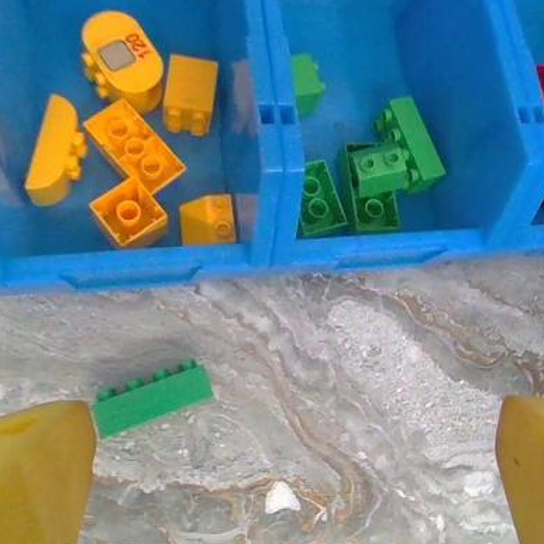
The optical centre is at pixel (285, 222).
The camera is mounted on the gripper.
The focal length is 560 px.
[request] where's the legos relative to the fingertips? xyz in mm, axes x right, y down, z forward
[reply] (53, -67, 261)
